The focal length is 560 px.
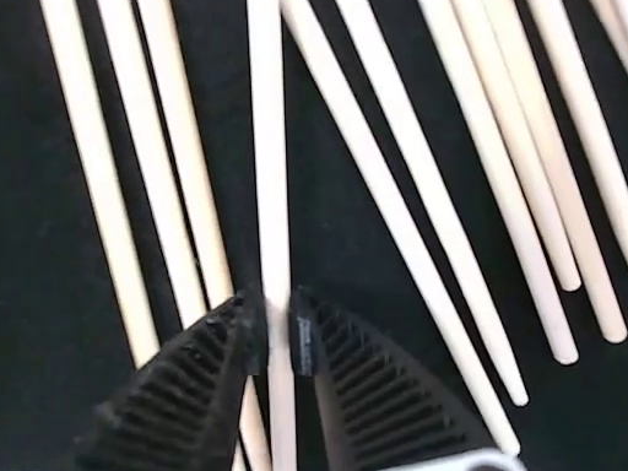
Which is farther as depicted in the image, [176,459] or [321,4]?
[321,4]

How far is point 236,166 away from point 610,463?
138mm

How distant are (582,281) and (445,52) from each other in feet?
0.23

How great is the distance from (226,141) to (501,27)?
64 mm

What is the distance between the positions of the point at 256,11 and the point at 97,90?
1.41 inches

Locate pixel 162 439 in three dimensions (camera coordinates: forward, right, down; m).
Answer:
(0.087, -0.023, 0.031)

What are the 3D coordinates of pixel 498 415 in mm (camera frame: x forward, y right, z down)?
(149, 49, 48)

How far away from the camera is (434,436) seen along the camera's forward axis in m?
0.09

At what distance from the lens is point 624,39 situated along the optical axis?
12.4 centimetres

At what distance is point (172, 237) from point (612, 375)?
123 millimetres

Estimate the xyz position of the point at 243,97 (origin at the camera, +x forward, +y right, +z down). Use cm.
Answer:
(11.7, -1.5, -2.9)

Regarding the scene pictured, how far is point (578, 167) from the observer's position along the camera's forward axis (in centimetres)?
13.3

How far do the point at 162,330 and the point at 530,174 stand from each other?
0.09m

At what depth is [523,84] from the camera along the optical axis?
0.12m

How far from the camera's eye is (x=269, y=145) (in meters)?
0.12

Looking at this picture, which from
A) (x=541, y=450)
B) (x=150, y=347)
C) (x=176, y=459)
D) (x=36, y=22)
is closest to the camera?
(x=176, y=459)

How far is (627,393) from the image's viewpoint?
156 millimetres

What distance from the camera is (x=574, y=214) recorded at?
0.13m

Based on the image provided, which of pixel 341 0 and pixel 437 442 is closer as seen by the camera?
pixel 437 442

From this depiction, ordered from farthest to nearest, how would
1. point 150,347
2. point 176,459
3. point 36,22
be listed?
point 150,347 > point 36,22 > point 176,459

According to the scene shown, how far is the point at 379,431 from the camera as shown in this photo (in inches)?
3.53

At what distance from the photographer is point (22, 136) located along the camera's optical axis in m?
0.11
